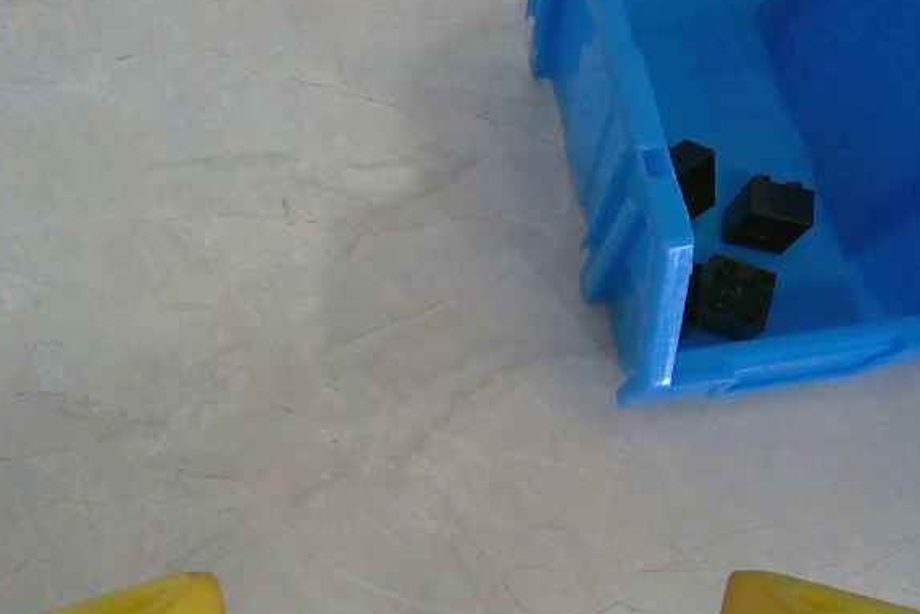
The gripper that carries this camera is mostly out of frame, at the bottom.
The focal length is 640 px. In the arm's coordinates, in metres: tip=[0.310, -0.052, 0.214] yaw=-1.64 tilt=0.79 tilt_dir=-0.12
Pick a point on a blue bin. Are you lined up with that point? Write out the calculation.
Blue bin: at (848, 86)
Where the gripper would land, going straight down: (450, 594)
Offset right in the picture ≈ 0.185 m
Offset up in the picture ≈ 0.221 m
Picture right, in the arm's axes = (cos(yaw), sin(yaw)) = (cos(-1.64), sin(-1.64)) = (-0.069, -0.998)
Picture up, in the arm's axes = (-sin(yaw), cos(yaw)) = (0.998, -0.069)
Move = offset right · picture right + offset up · picture up = 0.185 · (-0.069, -0.998) + 0.221 · (0.998, -0.069) = (0.208, -0.200) m
Goal = tip + move = (0.310, -0.052) + (0.208, -0.200) = (0.518, -0.252) m
Distance to move = √(0.208² + (-0.200)²) = 0.289 m
Lined up (within 0.02 m)? 0.289 ≥ 0.02, so no
